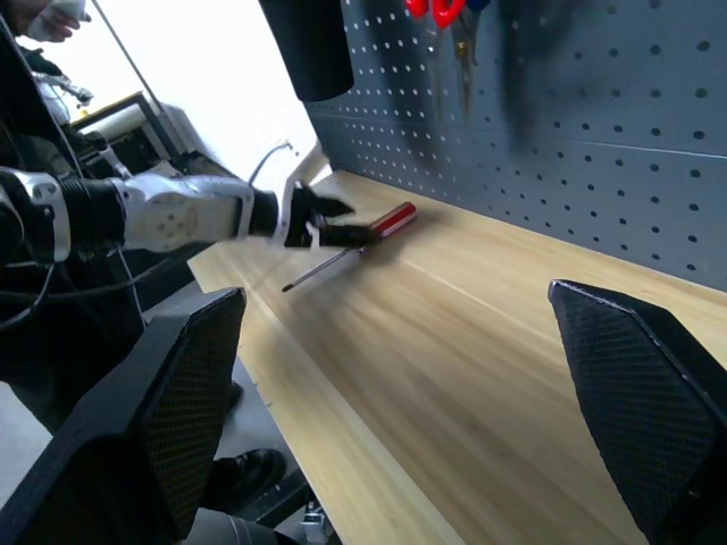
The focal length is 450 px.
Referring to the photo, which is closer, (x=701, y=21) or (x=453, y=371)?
(x=701, y=21)

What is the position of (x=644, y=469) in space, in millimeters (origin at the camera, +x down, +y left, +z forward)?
(32, -46, 71)

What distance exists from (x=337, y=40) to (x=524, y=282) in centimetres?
28.0

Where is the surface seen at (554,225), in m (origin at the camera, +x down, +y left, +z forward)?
(-0.044, -0.190, 0.425)

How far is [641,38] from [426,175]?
0.312m

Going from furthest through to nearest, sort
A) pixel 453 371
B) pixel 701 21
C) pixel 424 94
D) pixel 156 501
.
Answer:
pixel 424 94 → pixel 453 371 → pixel 701 21 → pixel 156 501

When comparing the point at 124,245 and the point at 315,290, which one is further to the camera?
the point at 315,290

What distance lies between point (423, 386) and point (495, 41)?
0.885 feet

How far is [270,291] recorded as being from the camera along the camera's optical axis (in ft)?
1.749

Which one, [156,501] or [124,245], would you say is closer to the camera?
[156,501]

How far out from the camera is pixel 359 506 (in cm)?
28.1

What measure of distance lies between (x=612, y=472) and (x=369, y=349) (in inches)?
12.35

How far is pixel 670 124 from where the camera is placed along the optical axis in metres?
0.272

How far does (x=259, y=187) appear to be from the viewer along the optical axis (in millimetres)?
454

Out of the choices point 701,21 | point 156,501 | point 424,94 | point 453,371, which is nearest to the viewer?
point 156,501

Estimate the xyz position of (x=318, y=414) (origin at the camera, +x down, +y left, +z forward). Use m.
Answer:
(0.114, 0.029, 0.355)

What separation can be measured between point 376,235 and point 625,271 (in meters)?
0.262

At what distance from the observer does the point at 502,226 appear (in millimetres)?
457

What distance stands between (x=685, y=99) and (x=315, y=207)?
31.5 cm

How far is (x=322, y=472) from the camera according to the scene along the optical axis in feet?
1.024

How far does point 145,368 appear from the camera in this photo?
66 mm

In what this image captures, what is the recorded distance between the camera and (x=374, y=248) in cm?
51.6

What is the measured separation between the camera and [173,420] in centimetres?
6.6
